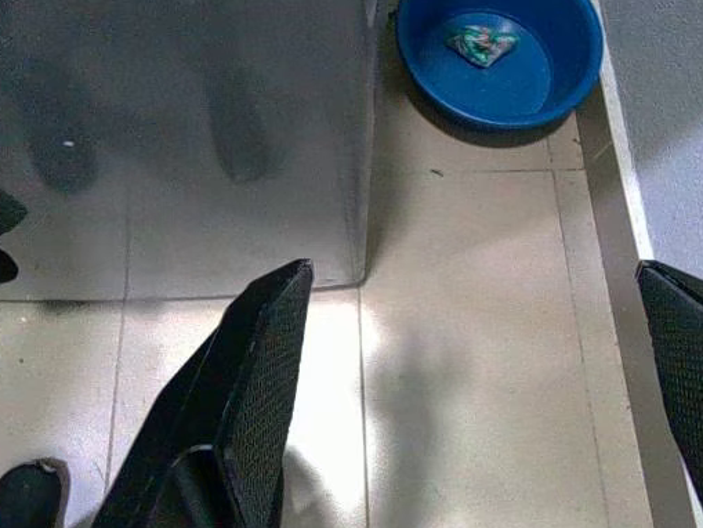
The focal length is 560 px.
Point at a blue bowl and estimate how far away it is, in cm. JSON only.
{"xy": [554, 60], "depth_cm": 84.1}
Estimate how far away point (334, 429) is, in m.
0.642
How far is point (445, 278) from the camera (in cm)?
73.0
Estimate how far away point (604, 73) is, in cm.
76.4
